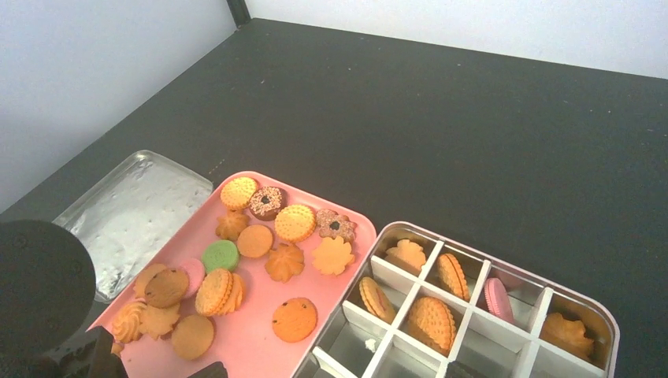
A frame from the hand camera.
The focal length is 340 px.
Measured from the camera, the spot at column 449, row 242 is 29.3 centimeters away.
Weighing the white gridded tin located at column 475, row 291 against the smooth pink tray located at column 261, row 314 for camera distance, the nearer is the white gridded tin.
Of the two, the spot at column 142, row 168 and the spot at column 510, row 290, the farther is the spot at column 142, row 168.
